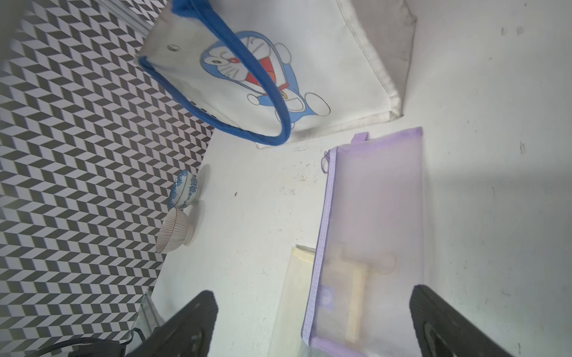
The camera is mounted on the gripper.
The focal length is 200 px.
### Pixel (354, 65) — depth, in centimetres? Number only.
21.3

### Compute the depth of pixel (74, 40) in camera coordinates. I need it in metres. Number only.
0.502

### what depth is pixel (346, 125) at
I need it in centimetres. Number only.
29.9

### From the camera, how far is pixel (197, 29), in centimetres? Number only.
18.9

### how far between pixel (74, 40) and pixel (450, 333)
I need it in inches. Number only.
33.5

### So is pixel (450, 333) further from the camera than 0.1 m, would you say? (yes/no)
no

